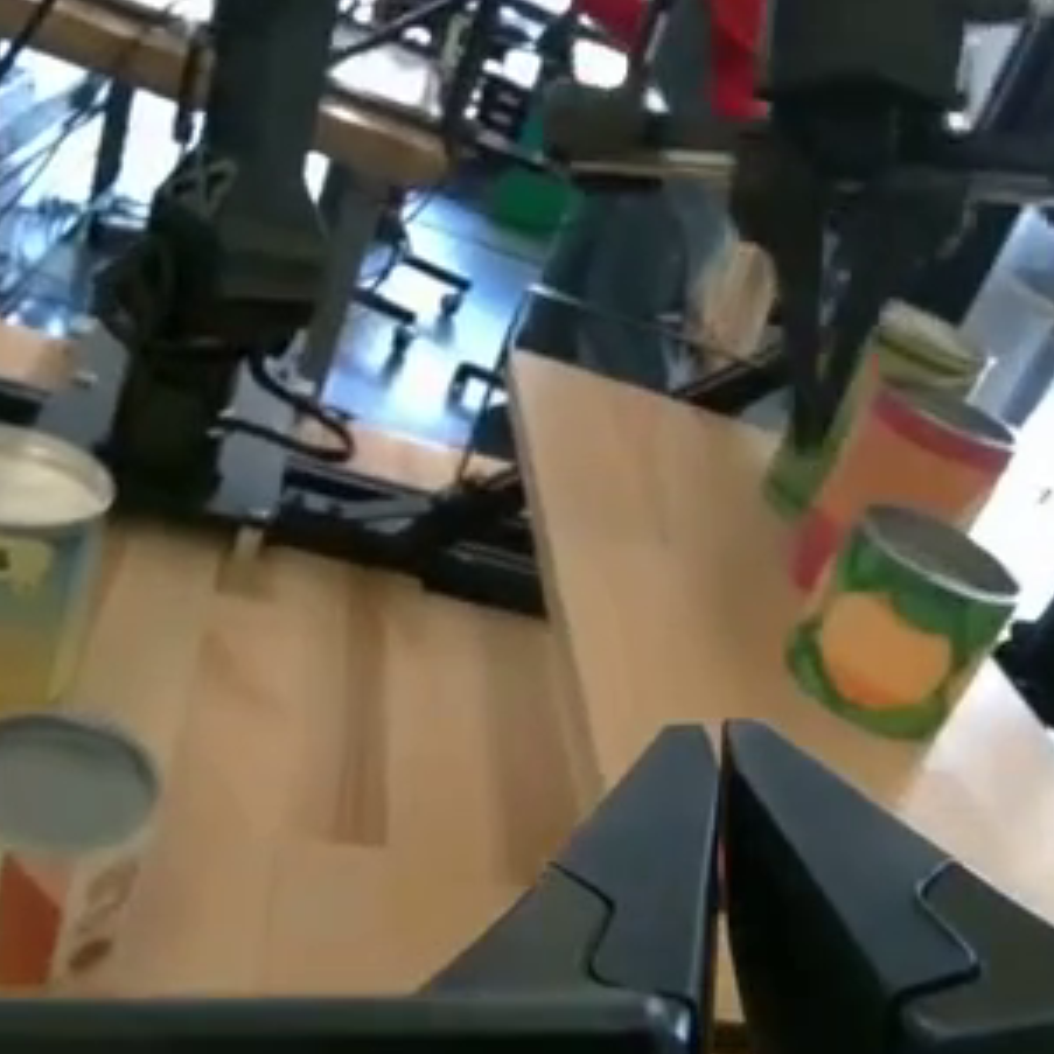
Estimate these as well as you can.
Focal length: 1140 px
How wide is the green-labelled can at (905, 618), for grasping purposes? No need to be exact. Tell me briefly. Around 6 cm across.
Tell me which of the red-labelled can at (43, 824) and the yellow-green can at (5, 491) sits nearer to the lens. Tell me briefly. Closer: the red-labelled can
